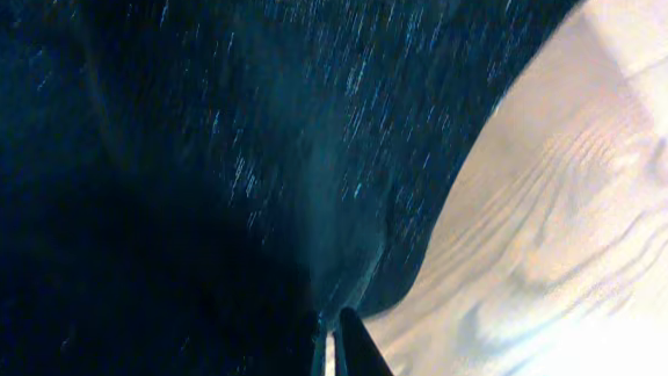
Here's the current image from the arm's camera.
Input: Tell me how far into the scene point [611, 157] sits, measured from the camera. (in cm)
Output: 45
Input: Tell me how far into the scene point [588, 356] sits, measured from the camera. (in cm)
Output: 33
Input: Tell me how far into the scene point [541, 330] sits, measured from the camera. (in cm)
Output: 31
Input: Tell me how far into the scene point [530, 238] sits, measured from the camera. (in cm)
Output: 34
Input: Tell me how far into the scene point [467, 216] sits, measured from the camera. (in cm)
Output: 32
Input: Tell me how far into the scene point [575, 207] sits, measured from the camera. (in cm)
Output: 39
